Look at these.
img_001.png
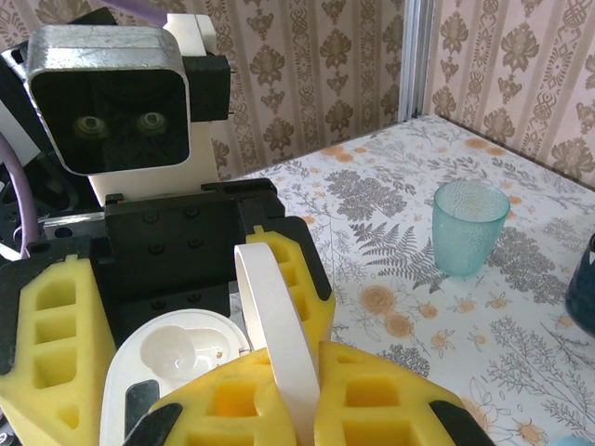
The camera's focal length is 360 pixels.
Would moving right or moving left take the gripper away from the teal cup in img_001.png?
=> Left.
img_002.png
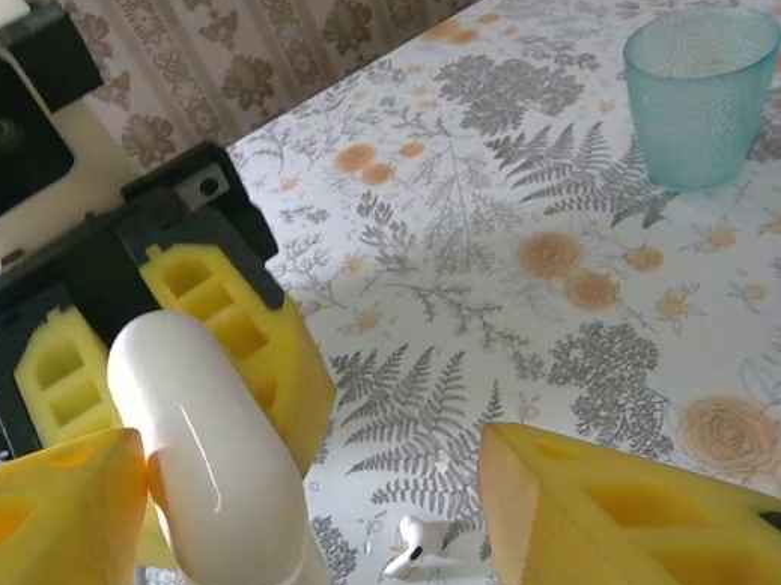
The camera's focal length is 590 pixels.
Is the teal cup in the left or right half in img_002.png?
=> Right.
